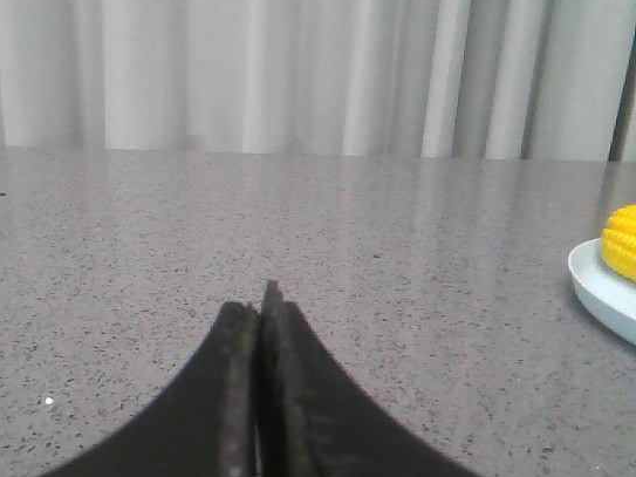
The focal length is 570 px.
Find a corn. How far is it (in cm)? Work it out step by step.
Pixel: (619, 234)
Opposite edges: (618, 210), (618, 272)
Span in pixels = 272 - 210 = 62 px
Actual span ≈ 4.3 cm
Distance from the camera = focal length × actual span / span in pixels = 570 × 4.3 / 62 = 39.5 cm
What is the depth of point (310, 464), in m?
0.068
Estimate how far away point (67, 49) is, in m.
0.721
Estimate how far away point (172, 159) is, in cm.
70.8
